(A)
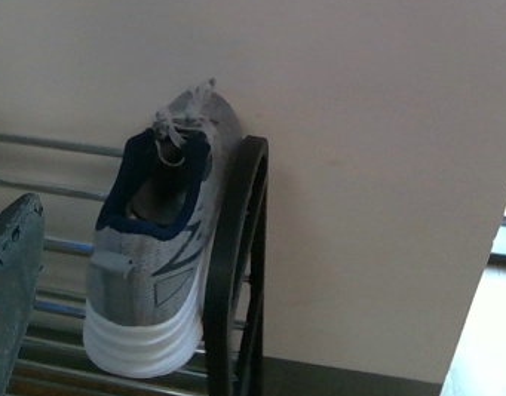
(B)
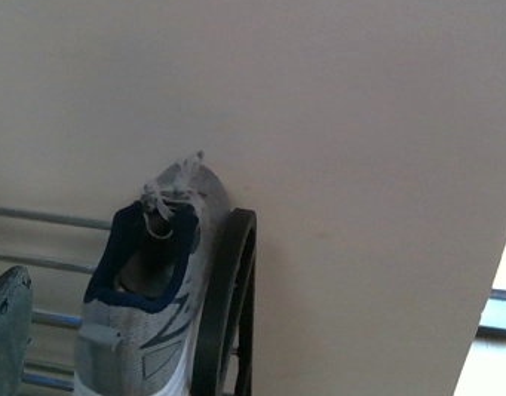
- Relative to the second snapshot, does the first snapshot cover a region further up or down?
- down
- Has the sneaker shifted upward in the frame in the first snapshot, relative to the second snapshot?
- yes
